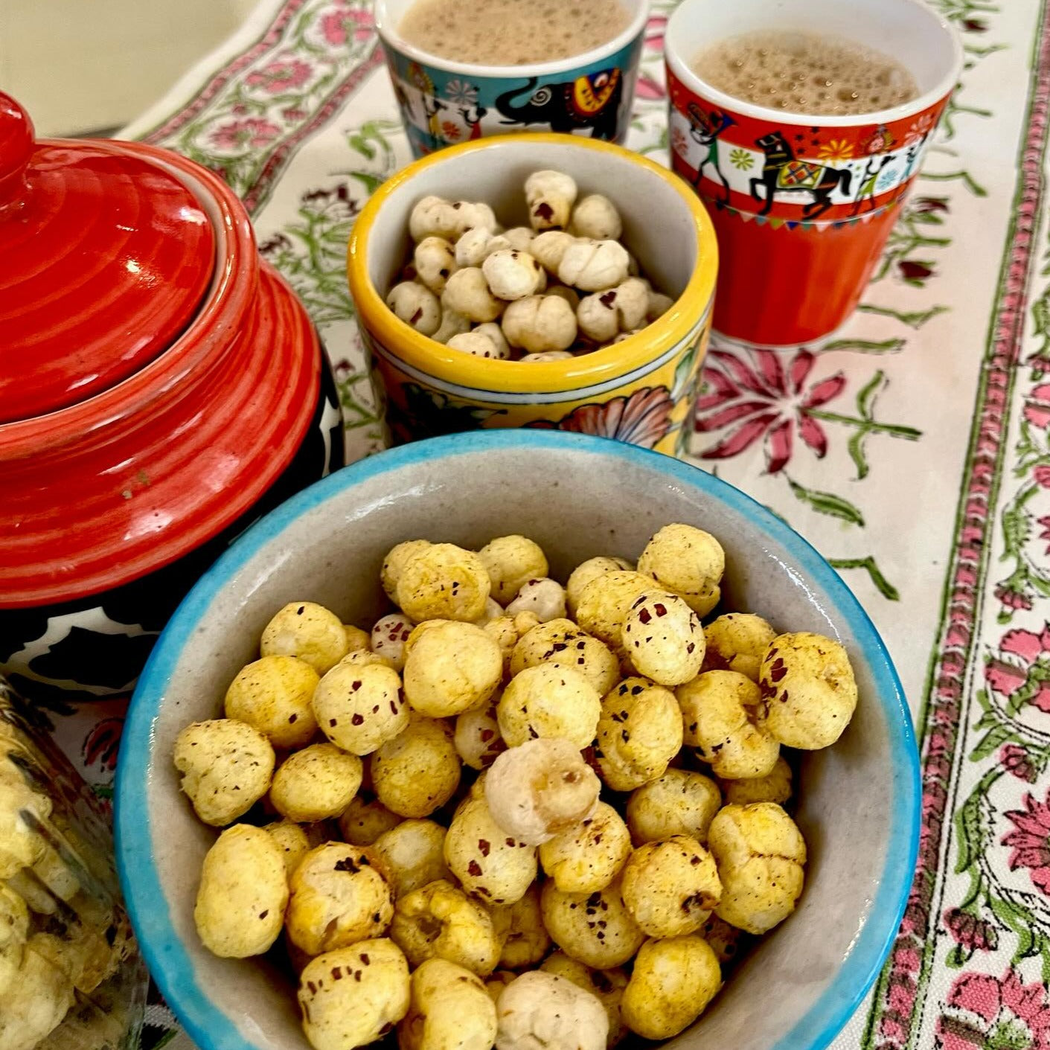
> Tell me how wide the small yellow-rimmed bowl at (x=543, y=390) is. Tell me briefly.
Maybe 3.5 inches.
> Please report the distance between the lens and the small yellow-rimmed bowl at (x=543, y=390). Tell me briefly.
Close to 14.1 inches.
